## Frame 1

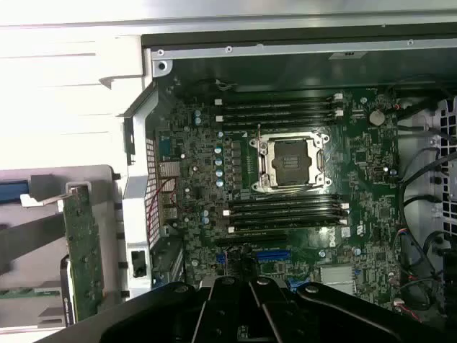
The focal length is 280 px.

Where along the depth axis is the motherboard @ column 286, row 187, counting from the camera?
about 359 millimeters
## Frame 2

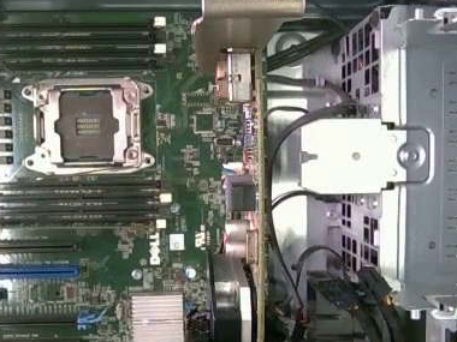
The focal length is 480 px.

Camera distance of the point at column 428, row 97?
about 313 millimeters
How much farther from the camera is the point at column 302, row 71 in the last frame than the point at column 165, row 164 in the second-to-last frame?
80 millimeters
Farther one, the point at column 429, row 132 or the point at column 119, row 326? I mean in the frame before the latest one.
the point at column 429, row 132
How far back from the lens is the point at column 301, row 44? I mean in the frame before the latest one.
about 211 millimeters
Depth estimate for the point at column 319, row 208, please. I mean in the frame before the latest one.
about 361 millimeters
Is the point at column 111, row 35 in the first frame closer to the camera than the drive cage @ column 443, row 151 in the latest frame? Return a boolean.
false
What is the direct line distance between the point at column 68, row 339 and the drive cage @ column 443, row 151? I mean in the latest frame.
about 316 millimeters
